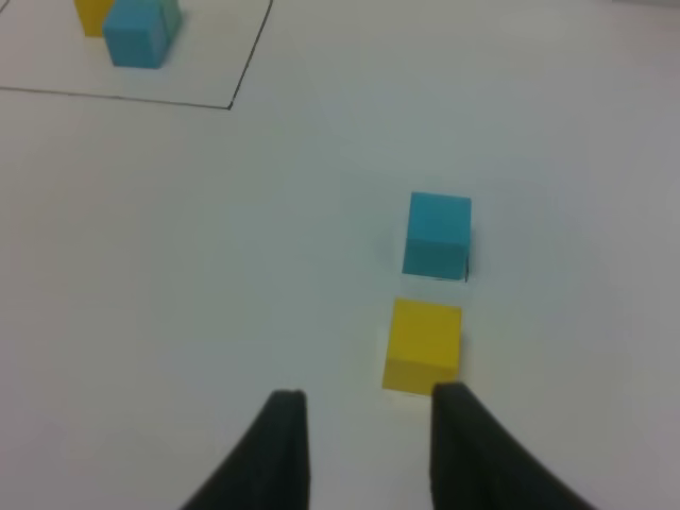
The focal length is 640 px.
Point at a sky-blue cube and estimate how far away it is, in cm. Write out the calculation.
Location: (437, 234)
Edges: (434, 278), (444, 194)
Span in pixels = √((444 − 434)² + (278 − 194)²) = 85 px
True span ≈ 5.7 cm
Depth = focal length × true span / span in pixels = 640 × 5.7 / 85 = 42.9 cm
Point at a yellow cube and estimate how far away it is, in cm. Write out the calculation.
Location: (423, 345)
Edges: (418, 394), (431, 303)
Span in pixels = √((431 − 418)² + (394 − 303)²) = 92 px
True span ≈ 5.5 cm
Depth = focal length × true span / span in pixels = 640 × 5.5 / 92 = 38.3 cm
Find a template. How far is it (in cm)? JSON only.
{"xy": [197, 74], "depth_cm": 58.7}
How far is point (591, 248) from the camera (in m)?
0.452
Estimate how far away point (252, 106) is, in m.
0.559
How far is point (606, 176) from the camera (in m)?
0.496
